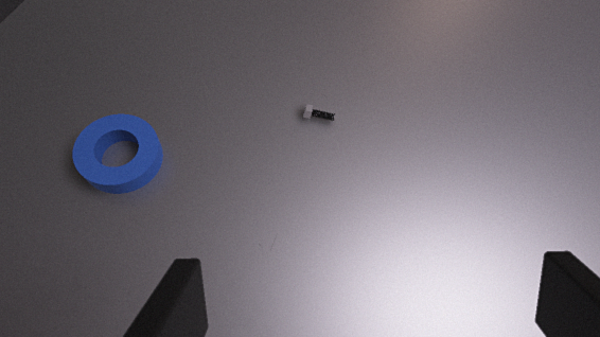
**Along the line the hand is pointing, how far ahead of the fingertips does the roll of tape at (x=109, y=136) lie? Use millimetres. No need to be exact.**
218 mm ahead.

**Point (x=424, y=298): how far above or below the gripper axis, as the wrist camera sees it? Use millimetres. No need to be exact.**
That's 137 mm down, gripper frame.

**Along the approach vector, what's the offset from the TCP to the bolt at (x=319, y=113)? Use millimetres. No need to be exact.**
Something like 269 mm.

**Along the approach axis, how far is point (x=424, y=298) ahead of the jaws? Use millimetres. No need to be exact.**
Looks like 183 mm.

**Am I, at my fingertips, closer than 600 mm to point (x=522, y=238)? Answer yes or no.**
Yes.

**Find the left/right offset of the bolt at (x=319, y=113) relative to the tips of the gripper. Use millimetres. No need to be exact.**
It comes to 16 mm to the left.

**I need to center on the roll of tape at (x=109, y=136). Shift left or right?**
That's left.

